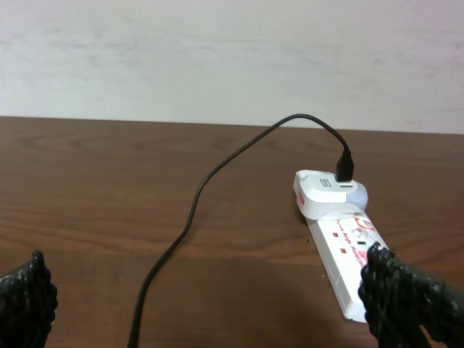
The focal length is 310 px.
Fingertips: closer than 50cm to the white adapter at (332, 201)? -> Yep
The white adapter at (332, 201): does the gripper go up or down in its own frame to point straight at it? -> Down
